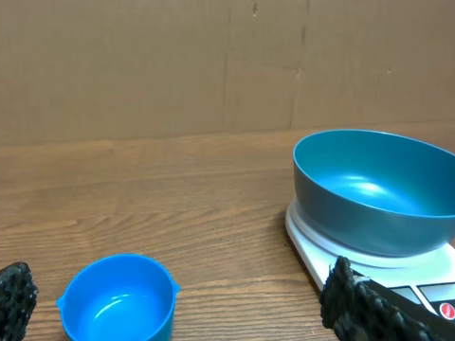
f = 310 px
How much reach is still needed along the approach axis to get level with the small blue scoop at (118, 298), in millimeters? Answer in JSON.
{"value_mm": 126}

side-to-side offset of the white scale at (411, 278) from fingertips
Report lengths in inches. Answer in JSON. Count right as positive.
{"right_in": 8.2}

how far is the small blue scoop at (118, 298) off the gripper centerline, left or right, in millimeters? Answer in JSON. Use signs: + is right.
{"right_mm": -59}

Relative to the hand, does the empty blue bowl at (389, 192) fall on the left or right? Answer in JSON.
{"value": "right"}

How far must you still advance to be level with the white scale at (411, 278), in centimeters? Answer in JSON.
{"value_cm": 13.7}

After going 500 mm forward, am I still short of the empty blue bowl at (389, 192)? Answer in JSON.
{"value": false}

